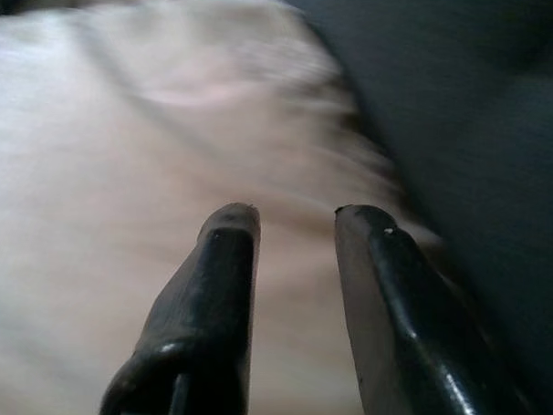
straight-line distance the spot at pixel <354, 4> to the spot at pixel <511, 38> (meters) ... 0.14
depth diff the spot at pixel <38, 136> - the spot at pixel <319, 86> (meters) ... -0.04
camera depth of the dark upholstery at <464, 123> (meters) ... 0.19
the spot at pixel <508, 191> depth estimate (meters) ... 0.17
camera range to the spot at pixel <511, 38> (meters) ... 0.15
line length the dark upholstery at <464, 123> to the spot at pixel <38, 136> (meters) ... 0.24
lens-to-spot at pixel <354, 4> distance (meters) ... 0.27
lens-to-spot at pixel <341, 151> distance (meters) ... 0.22
